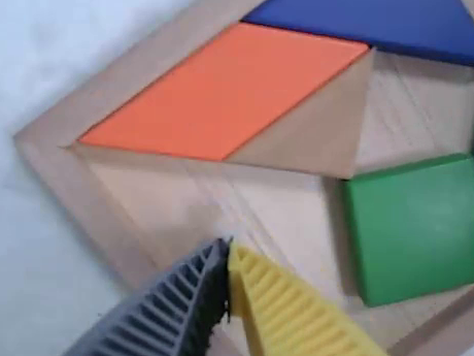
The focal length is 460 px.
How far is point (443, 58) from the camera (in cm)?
13.6
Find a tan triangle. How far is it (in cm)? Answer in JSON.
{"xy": [322, 126], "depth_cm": 13.3}
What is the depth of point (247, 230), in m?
0.138
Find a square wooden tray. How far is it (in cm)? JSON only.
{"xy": [49, 146], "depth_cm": 12.6}
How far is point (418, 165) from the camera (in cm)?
13.8
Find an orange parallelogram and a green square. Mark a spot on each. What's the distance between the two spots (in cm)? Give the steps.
Orange parallelogram: pixel (225, 91), depth ~ 13.0 cm
Green square: pixel (414, 224), depth ~ 13.6 cm
Difference across the image ~ 6.7 cm
Depth difference = 13.6 - 13.0 = 0.6 cm
Straight-line distance = sqrt(difference across the image**2 + depth difference**2) = sqrt(6.7**2 + 0.6**2) = 6.7 cm
